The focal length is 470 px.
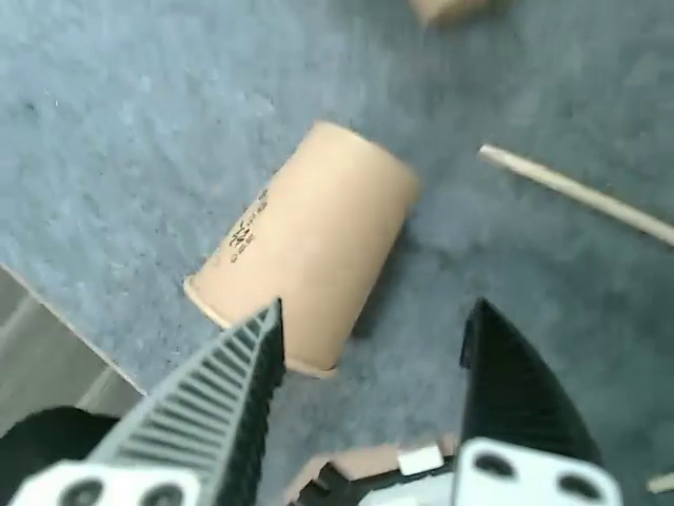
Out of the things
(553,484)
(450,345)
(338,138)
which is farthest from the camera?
(450,345)

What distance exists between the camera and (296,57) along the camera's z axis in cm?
24.5

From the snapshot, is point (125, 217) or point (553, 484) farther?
point (125, 217)

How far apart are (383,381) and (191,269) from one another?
0.374 feet

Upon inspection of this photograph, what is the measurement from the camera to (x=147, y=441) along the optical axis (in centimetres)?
8.4

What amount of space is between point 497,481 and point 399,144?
19.0cm

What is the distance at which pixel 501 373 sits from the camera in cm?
9.8

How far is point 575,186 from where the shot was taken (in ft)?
0.72

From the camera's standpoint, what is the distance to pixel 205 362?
0.10 m

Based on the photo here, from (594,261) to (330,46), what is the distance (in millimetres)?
167

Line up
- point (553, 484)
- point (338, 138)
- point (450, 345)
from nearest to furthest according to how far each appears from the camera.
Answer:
point (553, 484)
point (338, 138)
point (450, 345)

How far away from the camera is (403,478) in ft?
0.75

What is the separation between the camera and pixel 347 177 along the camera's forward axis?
18.4 centimetres

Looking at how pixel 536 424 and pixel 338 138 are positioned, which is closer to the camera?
pixel 536 424

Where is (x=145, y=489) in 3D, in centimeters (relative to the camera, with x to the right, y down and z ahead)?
(-2.8, 3.5, 7.1)

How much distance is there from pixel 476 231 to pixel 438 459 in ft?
0.36

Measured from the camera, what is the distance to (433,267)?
9.23 inches

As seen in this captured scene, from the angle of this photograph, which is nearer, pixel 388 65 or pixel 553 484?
pixel 553 484

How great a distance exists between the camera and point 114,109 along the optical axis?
25.5 cm

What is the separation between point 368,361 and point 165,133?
15.8cm

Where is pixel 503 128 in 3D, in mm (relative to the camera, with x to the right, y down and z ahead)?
(82, -62, 232)

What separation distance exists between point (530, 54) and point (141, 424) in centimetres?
23.3

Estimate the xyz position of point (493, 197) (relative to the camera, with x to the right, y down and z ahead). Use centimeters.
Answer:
(7.6, -2.8, 23.1)
